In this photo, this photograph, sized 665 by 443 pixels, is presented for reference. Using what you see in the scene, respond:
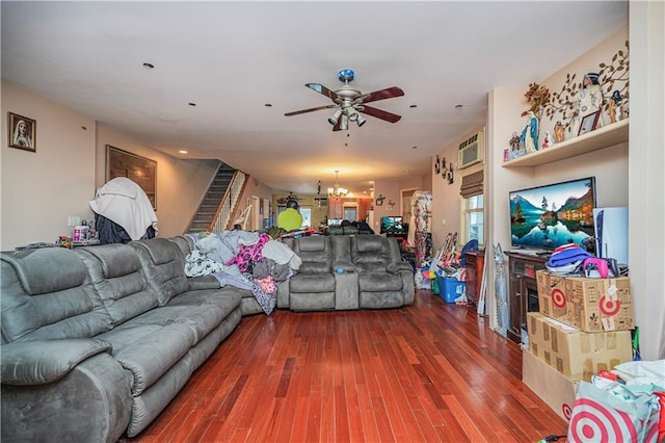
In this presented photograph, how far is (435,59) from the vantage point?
280 cm

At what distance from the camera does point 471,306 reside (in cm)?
441

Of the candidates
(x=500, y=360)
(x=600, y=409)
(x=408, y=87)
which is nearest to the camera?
(x=600, y=409)

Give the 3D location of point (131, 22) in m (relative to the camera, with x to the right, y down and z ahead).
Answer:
(-1.54, -1.53, 2.28)

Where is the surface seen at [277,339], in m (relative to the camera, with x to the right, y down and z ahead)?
(-0.59, 1.28, 3.21)

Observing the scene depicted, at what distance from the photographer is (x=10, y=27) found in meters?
2.34

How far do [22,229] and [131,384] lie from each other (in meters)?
3.14

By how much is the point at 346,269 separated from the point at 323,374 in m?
2.05

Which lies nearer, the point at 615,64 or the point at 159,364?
the point at 159,364

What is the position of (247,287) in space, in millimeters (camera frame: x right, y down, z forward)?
(-1131, 881, 3963)

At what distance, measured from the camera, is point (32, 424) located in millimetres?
1485

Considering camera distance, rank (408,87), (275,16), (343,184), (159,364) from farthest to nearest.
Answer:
(343,184), (408,87), (275,16), (159,364)

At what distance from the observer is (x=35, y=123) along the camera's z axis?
358cm

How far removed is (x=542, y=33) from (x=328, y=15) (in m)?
1.76

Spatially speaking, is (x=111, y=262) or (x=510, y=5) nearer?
(x=510, y=5)

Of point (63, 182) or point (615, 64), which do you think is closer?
point (615, 64)

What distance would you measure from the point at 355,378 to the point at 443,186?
16.5 feet

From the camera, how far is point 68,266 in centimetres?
214

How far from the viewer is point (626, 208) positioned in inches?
86.1

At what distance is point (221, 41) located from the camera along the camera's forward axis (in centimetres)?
251

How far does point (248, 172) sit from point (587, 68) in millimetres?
7973

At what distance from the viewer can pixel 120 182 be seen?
383 centimetres

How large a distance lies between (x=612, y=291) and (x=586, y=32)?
2.08m
